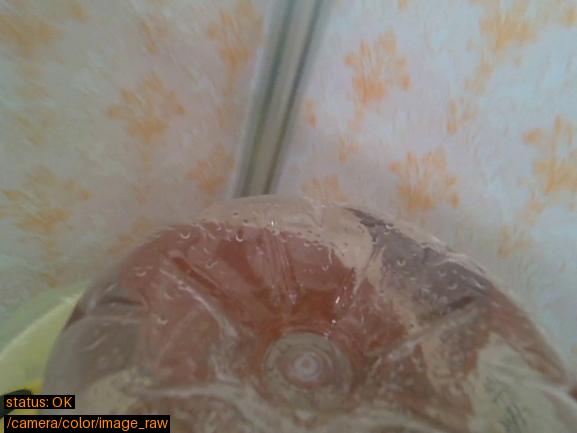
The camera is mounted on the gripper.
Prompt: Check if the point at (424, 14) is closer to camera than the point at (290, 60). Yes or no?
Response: yes

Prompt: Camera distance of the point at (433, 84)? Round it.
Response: 25 centimeters

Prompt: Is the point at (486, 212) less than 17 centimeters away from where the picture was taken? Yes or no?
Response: no

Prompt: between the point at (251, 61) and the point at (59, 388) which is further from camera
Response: the point at (251, 61)

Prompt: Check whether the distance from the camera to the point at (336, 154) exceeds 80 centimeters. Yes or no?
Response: no

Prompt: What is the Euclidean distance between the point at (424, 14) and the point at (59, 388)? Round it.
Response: 28 centimeters

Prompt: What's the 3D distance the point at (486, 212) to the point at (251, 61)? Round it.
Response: 22 centimeters

